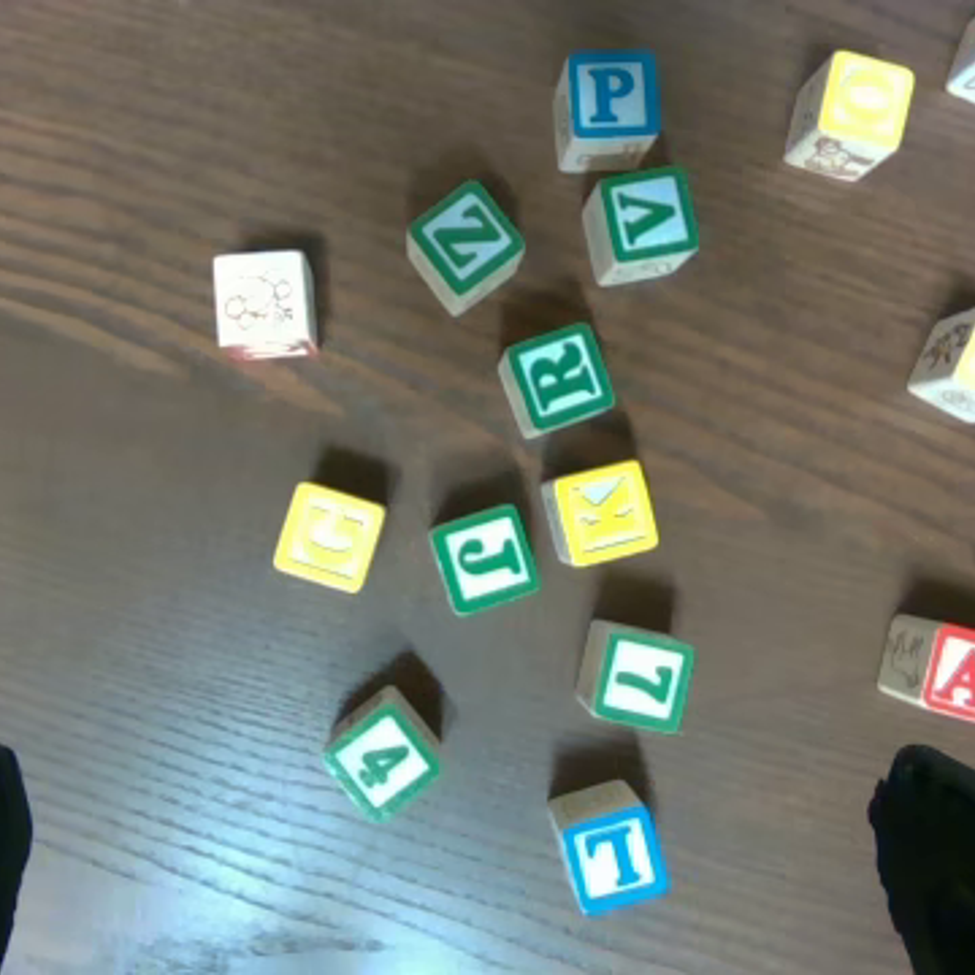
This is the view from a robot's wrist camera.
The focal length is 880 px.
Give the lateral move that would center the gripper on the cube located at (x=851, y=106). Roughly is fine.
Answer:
right: 139 mm
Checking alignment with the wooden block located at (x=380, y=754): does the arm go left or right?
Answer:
left
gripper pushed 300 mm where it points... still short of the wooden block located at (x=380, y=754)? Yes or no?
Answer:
no
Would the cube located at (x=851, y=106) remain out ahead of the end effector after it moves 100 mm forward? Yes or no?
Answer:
yes
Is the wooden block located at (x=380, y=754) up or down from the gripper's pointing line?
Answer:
down
